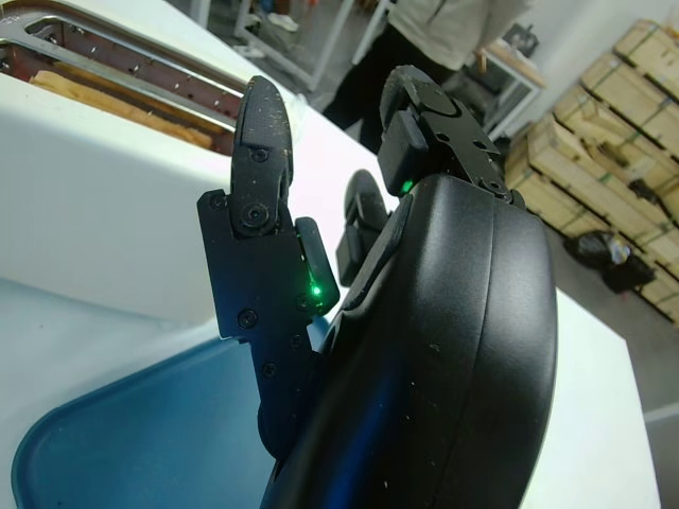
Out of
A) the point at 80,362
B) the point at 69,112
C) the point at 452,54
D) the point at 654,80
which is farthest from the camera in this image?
the point at 654,80

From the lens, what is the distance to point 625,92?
2904 millimetres

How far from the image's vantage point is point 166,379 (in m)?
0.233

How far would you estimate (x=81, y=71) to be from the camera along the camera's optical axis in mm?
176

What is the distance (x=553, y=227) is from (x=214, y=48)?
360.5 centimetres

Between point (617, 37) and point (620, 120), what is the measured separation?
2.750 feet

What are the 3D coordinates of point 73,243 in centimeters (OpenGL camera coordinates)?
(-15.3, 0.4, -18.9)

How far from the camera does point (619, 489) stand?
381mm

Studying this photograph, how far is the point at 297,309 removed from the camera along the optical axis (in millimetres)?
72

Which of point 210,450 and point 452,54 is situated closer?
point 210,450

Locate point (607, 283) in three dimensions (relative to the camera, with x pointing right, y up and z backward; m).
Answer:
(2.669, -0.319, -3.050)

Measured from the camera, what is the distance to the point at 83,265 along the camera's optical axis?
204mm

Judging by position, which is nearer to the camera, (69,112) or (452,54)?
(69,112)

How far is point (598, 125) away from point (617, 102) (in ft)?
0.848

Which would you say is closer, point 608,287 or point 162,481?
point 162,481

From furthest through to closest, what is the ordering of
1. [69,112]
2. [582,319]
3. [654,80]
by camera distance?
1. [654,80]
2. [582,319]
3. [69,112]

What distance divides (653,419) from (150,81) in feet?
6.961

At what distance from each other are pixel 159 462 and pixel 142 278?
11.9cm

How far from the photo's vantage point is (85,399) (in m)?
0.198

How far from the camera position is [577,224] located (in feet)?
10.320

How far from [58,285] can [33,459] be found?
0.107 metres

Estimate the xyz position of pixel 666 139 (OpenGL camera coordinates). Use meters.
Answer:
(3.137, 1.038, -2.879)

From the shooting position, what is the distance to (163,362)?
9.28 inches
